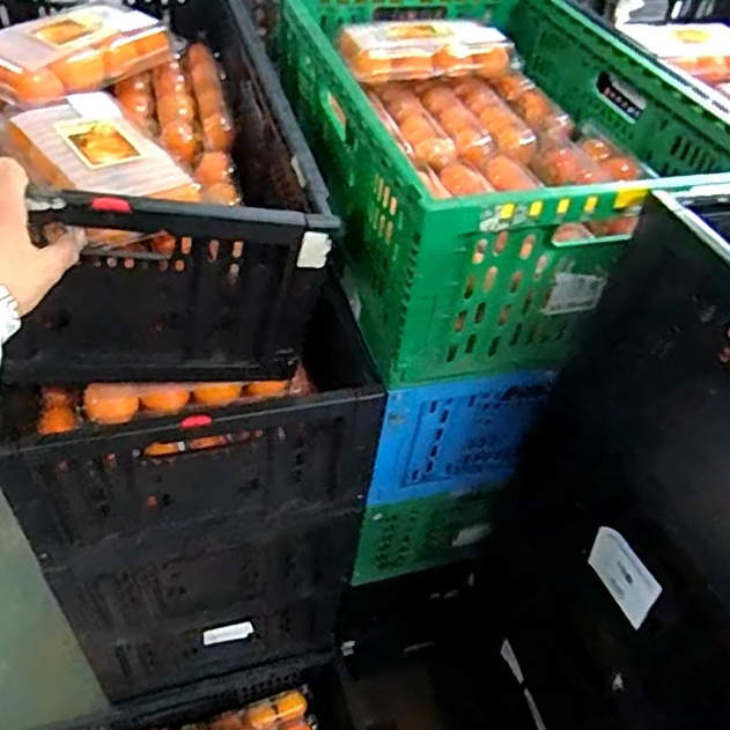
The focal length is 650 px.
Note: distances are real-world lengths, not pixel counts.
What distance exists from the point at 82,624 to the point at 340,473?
38.6cm

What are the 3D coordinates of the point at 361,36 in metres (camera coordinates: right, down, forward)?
(-0.006, -0.434, 0.892)

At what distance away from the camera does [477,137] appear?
0.840 metres

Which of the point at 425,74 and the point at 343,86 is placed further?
the point at 425,74

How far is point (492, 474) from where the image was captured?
846 mm

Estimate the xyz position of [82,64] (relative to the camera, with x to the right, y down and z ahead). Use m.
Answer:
(-0.312, -0.331, 0.719)

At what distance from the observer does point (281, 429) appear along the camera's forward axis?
662 mm

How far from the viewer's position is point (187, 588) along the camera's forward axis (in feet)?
2.706

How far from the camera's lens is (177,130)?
769mm

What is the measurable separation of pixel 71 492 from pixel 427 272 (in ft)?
1.325

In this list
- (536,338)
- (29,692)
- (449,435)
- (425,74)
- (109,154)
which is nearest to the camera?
(109,154)

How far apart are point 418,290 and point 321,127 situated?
0.310m

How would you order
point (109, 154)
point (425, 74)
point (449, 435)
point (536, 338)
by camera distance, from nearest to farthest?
point (109, 154), point (536, 338), point (449, 435), point (425, 74)

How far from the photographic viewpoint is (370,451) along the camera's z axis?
2.362 feet

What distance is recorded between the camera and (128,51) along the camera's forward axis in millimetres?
773

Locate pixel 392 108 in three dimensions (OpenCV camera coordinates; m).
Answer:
(0.036, -0.342, 0.896)

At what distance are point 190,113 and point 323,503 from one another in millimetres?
500

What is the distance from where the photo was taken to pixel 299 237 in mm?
570

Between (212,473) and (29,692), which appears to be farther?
(29,692)

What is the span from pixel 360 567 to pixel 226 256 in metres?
0.512

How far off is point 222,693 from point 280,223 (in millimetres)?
806

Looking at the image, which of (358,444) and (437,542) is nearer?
(358,444)

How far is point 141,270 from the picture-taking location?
1.878 ft
